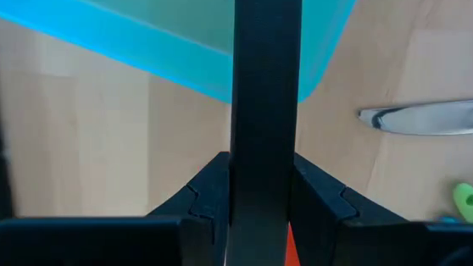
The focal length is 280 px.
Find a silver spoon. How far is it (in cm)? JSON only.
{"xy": [431, 118], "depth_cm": 15.4}
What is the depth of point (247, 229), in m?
0.086
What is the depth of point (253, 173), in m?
0.084
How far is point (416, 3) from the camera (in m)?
0.139
